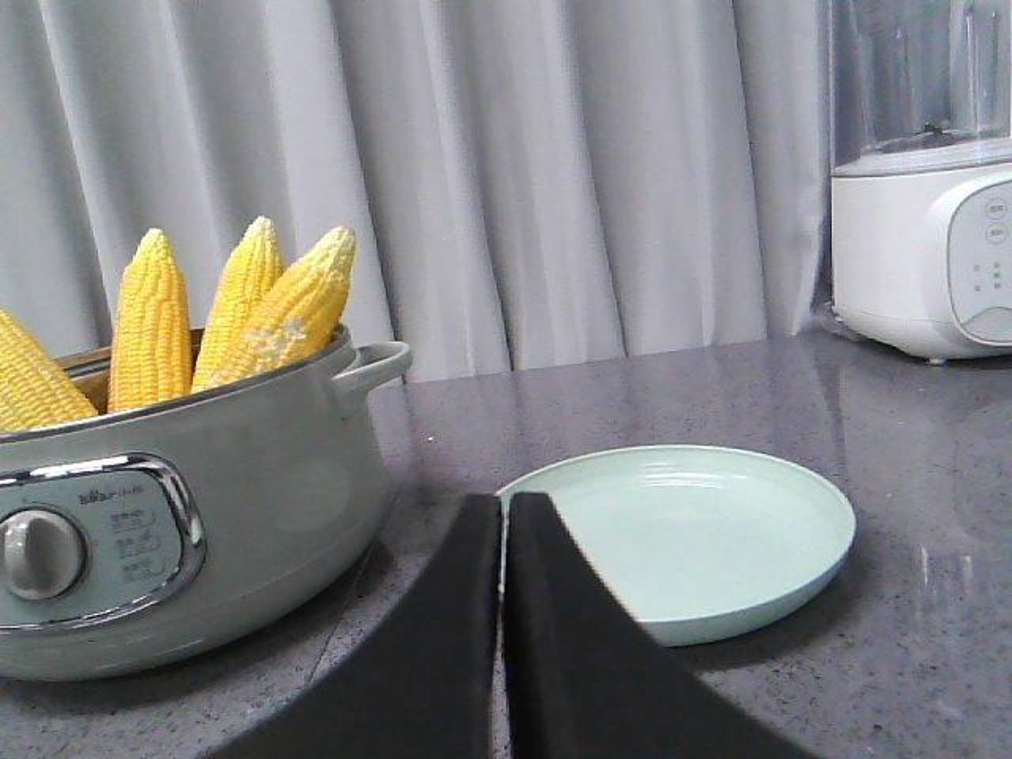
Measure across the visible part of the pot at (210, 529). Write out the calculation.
Actual size: about 12.0 cm
Opposite edges: (170, 401), (243, 634)
Apparent size = sqrt((243 - 170)^2 + (634 - 401)^2) = 244 px
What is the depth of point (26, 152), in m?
0.87
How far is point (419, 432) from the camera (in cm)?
71.5
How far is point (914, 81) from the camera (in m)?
0.72
